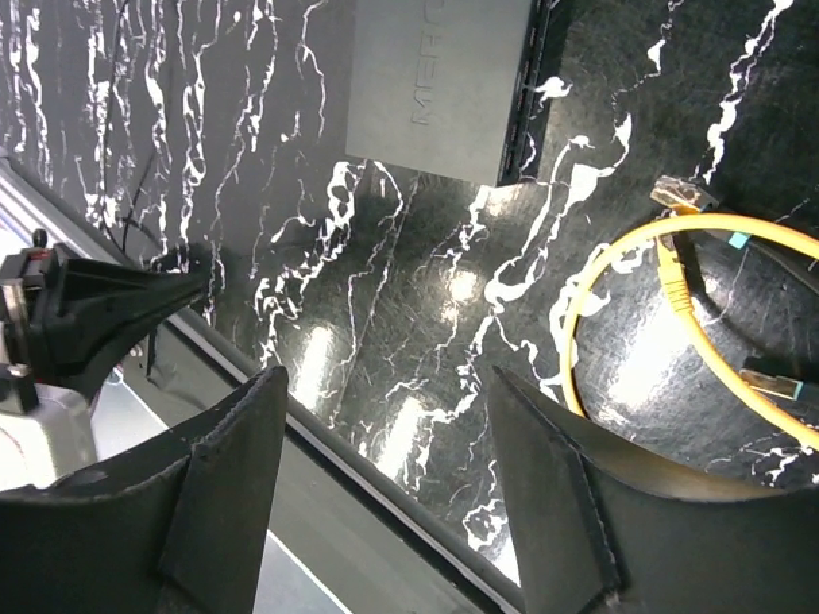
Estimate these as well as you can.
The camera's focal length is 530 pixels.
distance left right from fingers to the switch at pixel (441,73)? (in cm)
Right 2.7 centimeters.
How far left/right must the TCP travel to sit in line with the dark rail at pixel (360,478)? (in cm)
Left 2.3 centimeters.
